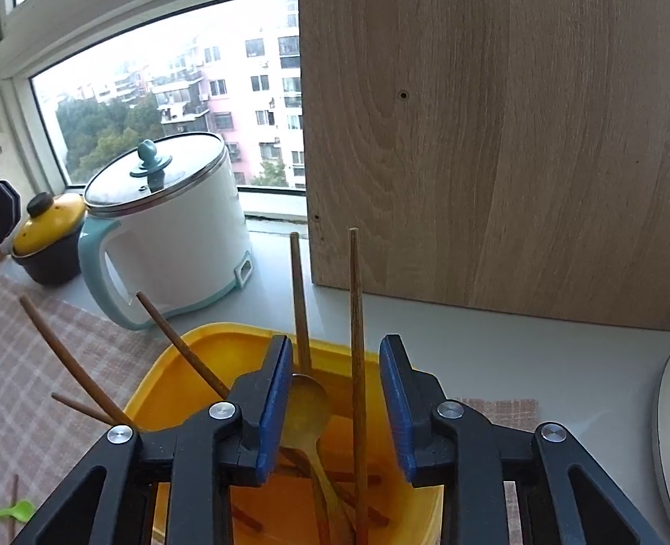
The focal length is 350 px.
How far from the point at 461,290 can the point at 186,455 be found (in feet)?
1.055

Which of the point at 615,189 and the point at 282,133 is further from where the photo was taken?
the point at 282,133

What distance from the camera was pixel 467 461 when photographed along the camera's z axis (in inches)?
2.44

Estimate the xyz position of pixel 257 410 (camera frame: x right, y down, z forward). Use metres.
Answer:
(-0.020, 0.035, 0.081)

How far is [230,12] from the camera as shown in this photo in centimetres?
32.6

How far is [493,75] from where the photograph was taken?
220 mm

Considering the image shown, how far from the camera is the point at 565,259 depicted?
11.23 inches

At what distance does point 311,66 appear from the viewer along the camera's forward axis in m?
0.259

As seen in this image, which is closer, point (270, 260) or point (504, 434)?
point (504, 434)

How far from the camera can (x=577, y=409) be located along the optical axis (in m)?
0.246

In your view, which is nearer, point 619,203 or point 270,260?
point 619,203

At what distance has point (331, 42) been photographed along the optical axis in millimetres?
242

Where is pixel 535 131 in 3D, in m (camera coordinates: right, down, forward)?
(0.164, -0.114, 0.233)

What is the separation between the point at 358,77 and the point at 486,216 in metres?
0.165

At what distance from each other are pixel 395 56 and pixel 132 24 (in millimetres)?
381

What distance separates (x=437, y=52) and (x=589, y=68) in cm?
13.1

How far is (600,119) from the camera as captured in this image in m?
0.205

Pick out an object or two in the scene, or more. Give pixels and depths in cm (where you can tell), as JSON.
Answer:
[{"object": "yellow tub", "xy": [163, 388], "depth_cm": 15.5}, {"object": "green spoon", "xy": [0, 513]}]
